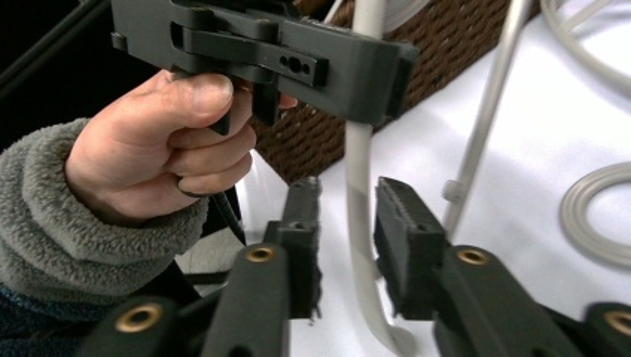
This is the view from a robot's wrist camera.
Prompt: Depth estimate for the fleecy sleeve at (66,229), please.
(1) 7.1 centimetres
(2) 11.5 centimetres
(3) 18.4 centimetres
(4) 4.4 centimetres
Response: 3

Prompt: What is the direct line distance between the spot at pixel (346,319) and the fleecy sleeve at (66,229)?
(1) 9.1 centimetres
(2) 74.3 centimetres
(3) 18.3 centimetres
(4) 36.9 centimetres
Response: 3

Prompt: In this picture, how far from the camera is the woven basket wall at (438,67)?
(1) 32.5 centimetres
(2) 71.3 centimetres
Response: 1

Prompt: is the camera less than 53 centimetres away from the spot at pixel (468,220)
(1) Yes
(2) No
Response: 1

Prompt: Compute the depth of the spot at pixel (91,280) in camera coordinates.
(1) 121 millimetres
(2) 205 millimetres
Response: 2

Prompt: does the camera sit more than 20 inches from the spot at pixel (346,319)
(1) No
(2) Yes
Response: 1

